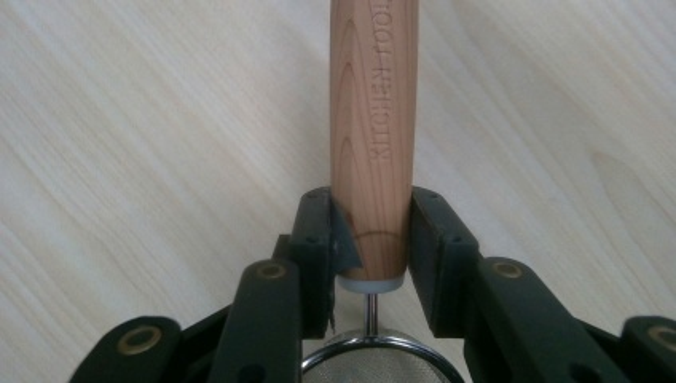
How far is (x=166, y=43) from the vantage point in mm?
144

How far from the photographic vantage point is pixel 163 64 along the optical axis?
0.14 meters

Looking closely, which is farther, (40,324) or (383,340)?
(40,324)

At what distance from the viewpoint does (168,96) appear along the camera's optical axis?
0.466 feet

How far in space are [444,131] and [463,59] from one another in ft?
0.11

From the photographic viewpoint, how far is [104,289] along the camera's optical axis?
137 mm

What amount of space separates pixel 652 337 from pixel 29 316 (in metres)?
0.19

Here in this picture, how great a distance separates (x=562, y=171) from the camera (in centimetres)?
15.2

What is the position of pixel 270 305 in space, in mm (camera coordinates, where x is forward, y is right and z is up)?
(60, -12, -20)

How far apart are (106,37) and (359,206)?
13.2 centimetres

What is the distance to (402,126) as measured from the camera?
0.09 metres

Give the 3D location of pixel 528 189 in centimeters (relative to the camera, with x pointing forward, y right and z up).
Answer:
(15.1, 8.3, 0.1)

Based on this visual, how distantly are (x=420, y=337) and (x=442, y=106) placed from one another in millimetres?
98

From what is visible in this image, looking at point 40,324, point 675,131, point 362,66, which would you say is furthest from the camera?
point 675,131

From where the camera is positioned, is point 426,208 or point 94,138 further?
point 94,138

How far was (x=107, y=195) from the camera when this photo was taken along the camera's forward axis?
0.14 m

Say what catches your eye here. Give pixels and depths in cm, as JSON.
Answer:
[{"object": "wooden handle", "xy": [373, 136], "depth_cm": 8.7}]

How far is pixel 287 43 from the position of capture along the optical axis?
14.7cm
